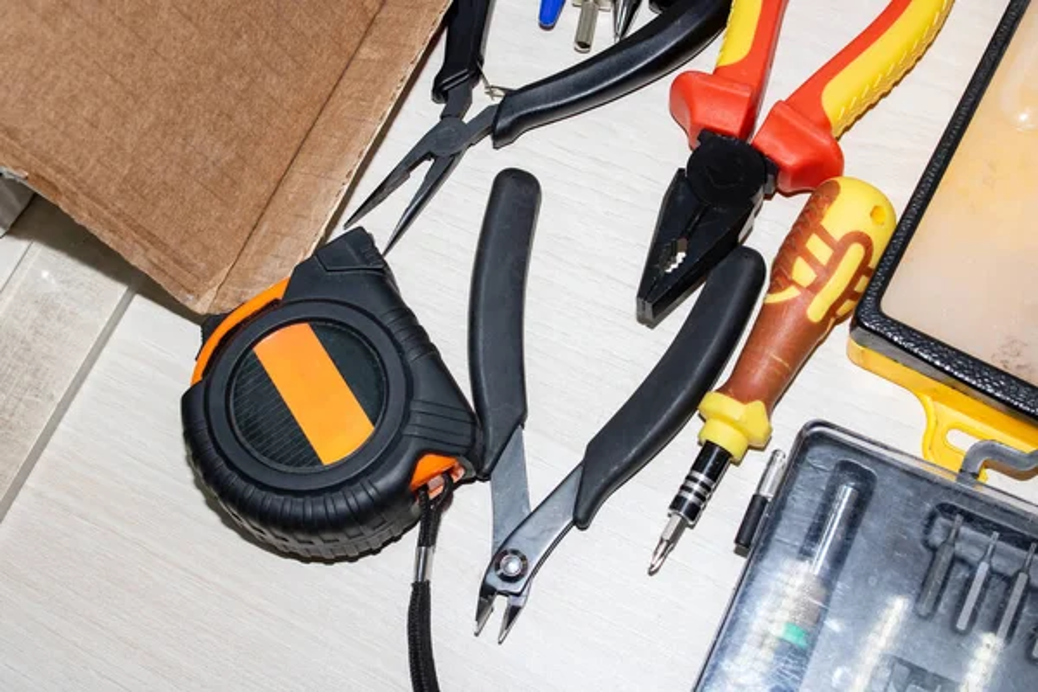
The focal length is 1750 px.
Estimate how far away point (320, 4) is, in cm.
50.8
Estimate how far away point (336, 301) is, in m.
0.475
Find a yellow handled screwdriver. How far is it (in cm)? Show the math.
Pixel: (784, 333)
Endpoints: (649, 571), (867, 184)
Span in pixels = √((867 - 649)² + (571 - 184)²) = 444 px
Physical span ≈ 11.8 cm
Depth = focal length × physical span / span in pixels = 1750 × 11.8 / 444 = 46.5 cm
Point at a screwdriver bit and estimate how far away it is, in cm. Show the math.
Pixel: (938, 573)
Endpoints: (921, 616), (961, 514)
Span in pixels = √((961 - 921)² + (616 - 514)²) = 110 px
Physical span ≈ 2.8 cm
Depth = focal length × physical span / span in pixels = 1750 × 2.8 / 110 = 44.5 cm
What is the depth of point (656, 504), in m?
0.477
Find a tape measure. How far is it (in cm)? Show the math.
Pixel: (327, 409)
Endpoints: (324, 557), (331, 243)
Span in pixels = √((331 - 324)² + (557 - 243)²) = 314 px
Physical span ≈ 8.4 cm
Depth = focal length × physical span / span in pixels = 1750 × 8.4 / 314 = 46.8 cm
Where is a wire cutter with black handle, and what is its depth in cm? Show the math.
Pixel: (625, 424)
Endpoints: (500, 639), (743, 248)
Span in pixels = √((743 - 500)² + (639 - 248)²) = 460 px
Physical span ≈ 12.4 cm
Depth = focal length × physical span / span in pixels = 1750 × 12.4 / 460 = 47.2 cm
